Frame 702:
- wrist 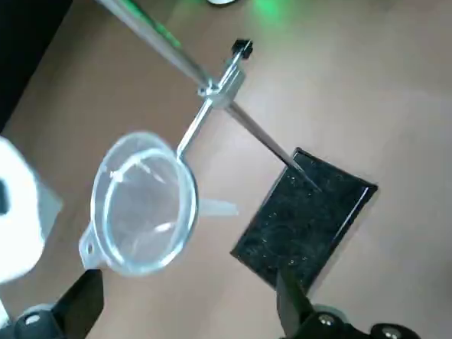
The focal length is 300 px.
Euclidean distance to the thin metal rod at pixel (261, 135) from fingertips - 14 centimeters
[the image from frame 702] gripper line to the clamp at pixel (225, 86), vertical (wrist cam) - Up by 10 centimeters
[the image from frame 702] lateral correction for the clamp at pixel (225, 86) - Right by 2 centimeters
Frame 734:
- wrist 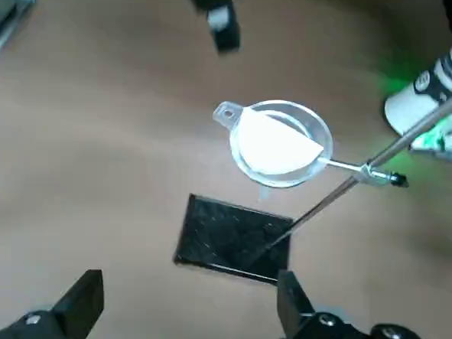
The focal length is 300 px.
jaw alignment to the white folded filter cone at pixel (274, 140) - Right by 7 centimeters and up by 7 centimeters
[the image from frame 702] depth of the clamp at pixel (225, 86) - 19 centimeters
